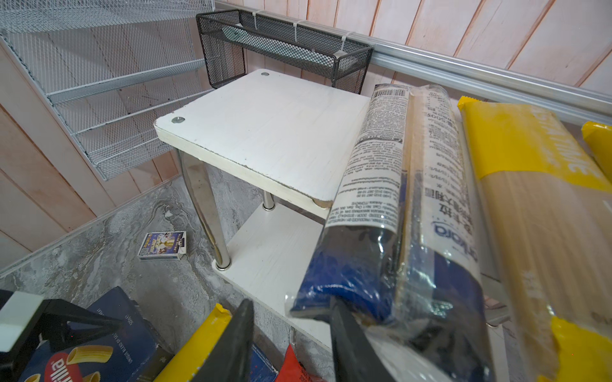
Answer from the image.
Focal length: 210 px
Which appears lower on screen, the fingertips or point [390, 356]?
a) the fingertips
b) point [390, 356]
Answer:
b)
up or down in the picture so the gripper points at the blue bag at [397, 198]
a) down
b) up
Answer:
b)
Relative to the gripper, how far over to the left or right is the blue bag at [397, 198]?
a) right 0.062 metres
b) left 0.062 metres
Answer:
a)
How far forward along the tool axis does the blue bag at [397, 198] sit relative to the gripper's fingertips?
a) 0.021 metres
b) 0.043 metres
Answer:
b)
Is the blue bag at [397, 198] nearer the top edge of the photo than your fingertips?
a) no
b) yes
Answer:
b)
